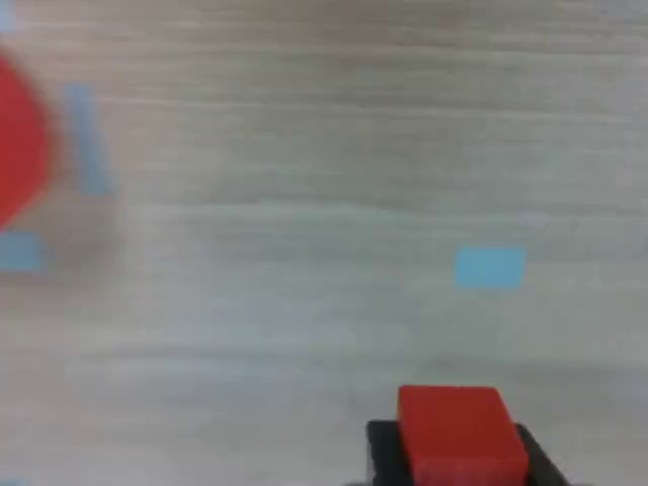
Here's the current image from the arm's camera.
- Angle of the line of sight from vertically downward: 30°
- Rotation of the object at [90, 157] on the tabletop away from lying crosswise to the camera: 89°
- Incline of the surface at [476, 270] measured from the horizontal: 0°
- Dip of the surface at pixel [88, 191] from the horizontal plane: 0°
